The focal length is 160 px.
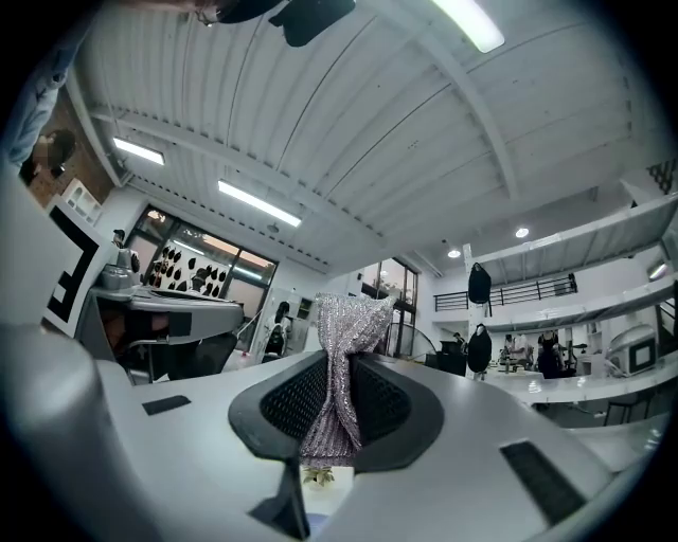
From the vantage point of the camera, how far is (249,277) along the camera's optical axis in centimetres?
310.8

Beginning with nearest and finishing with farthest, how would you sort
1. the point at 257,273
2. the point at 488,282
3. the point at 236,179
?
the point at 488,282 → the point at 236,179 → the point at 257,273

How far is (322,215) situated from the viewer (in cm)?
208.4

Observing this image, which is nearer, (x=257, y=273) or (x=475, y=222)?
(x=475, y=222)

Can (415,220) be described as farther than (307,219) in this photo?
No

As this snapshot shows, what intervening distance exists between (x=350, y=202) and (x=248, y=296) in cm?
266.9

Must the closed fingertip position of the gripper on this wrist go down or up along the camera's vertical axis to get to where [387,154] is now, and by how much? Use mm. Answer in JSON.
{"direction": "up", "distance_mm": 1214}

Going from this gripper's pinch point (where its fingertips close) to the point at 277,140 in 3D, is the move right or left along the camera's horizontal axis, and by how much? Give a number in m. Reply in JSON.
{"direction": "left", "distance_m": 0.649}

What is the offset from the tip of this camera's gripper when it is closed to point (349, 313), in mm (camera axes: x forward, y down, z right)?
(1, -26, 13)

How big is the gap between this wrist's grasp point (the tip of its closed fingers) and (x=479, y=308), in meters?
1.124

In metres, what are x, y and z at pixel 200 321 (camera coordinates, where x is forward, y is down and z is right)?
(0.102, 0.038, -0.112)

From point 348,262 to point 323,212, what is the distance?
1.497 meters

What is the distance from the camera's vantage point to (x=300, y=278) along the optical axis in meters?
3.556

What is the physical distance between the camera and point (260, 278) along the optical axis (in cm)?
322.7

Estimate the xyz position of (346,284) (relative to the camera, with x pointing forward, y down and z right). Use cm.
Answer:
(424.2, 28.0, 18.6)

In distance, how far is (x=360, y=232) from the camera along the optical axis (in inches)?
91.70

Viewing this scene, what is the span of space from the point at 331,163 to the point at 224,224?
8.816ft

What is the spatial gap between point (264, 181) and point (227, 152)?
59.4cm

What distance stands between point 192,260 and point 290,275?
2.081 metres

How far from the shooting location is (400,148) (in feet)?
3.993

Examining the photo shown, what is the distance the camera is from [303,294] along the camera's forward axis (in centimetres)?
332.5

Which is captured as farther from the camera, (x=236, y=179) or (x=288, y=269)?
(x=288, y=269)

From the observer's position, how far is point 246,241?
3088 mm

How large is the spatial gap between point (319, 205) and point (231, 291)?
244.6 centimetres

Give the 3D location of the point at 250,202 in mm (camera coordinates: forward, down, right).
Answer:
(1788, -908, -1140)

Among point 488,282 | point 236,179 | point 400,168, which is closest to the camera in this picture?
point 488,282

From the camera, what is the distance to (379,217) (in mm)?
2160
